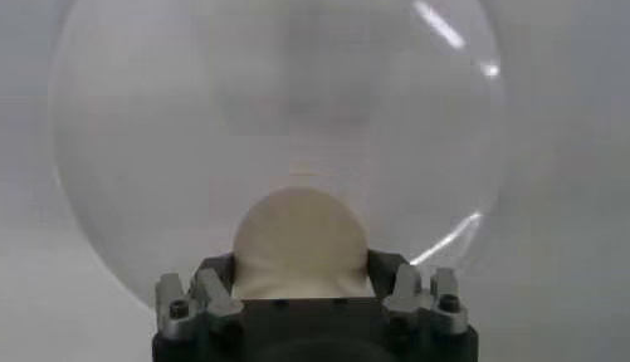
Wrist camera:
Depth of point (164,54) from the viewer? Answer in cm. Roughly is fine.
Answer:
28
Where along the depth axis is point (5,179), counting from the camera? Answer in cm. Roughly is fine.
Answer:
28
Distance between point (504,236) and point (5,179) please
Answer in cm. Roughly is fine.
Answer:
38
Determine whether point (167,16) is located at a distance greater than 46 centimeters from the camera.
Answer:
no
